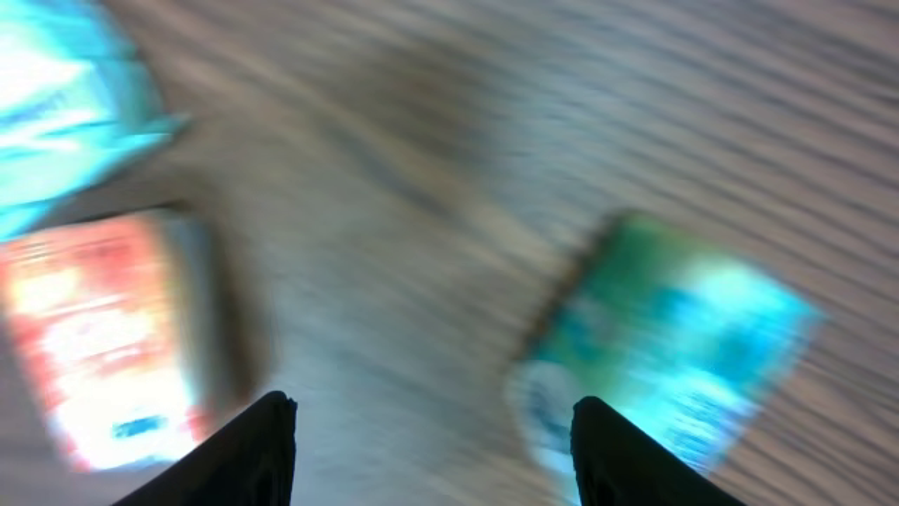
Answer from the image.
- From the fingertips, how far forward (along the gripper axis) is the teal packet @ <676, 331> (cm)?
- 5.9 centimeters more.
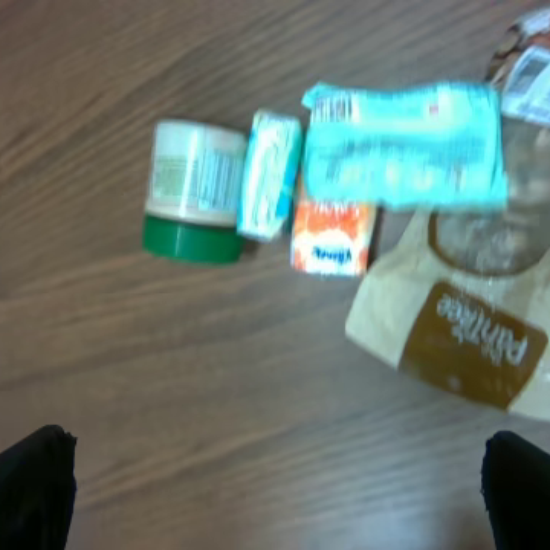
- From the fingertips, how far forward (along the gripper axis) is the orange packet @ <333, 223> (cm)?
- 22.8 centimeters more.
